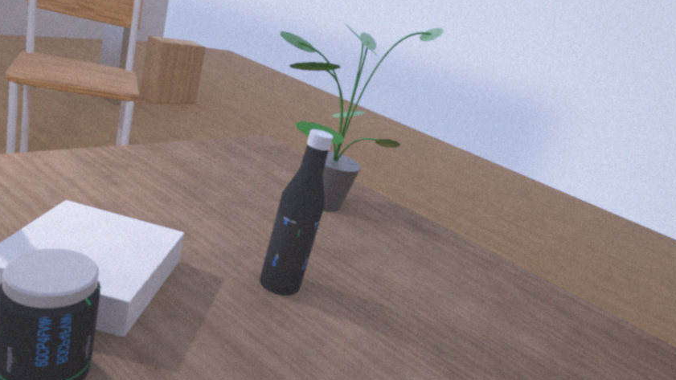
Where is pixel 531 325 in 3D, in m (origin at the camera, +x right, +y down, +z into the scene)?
(0.315, 0.221, 0.803)

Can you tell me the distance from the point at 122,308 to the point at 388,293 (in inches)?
15.64

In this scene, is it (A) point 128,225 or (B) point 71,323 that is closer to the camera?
(B) point 71,323

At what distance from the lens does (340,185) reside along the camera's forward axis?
967 mm

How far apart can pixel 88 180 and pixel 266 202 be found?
312mm

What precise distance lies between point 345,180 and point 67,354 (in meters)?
0.61

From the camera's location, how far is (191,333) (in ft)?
1.87

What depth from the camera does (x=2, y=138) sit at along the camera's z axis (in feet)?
7.46

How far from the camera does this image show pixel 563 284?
2.53m

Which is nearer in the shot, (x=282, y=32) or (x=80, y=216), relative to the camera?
(x=80, y=216)

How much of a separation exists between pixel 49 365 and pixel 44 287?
2.89 inches

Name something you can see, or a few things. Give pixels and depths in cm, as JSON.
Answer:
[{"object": "bottle", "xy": [297, 220], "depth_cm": 64.4}, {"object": "jar", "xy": [46, 320], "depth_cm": 40.2}, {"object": "box", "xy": [106, 240], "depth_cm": 60.7}]

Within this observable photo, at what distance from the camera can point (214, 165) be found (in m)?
1.05

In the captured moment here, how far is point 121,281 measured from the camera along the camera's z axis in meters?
0.54

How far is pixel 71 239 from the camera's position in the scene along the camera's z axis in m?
0.59

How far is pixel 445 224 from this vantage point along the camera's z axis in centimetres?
285.1

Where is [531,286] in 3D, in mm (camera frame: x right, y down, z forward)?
(370, 184, 941)

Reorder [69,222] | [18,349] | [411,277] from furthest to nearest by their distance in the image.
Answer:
[411,277], [69,222], [18,349]
